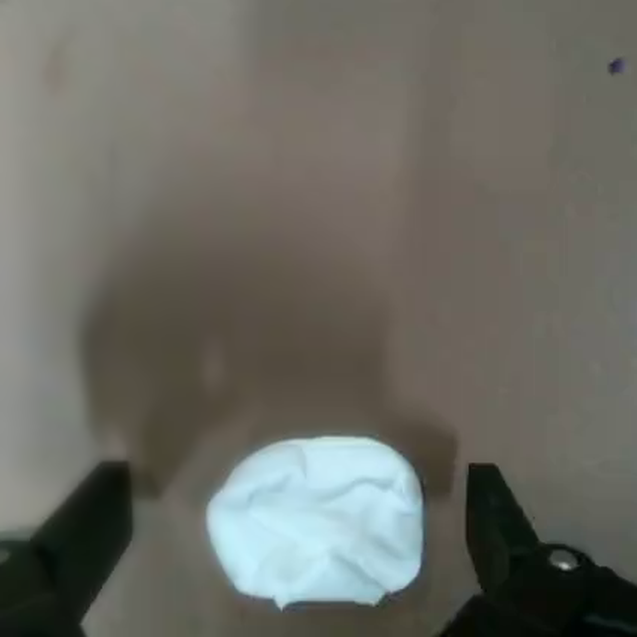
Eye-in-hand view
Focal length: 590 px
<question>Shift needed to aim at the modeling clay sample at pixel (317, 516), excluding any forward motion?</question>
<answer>Move 5 mm to the right and 0 mm down.</answer>
